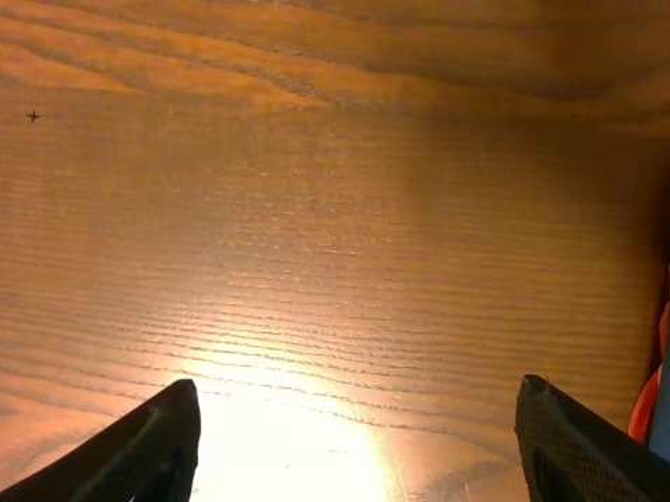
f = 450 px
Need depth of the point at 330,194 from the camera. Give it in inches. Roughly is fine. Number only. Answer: 9
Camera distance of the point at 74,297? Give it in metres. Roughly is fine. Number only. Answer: 0.25
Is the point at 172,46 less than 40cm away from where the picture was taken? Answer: yes
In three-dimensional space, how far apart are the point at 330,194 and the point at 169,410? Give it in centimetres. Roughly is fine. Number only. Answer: 17
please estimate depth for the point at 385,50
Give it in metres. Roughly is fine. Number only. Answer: 0.24
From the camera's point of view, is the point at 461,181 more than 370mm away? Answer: no
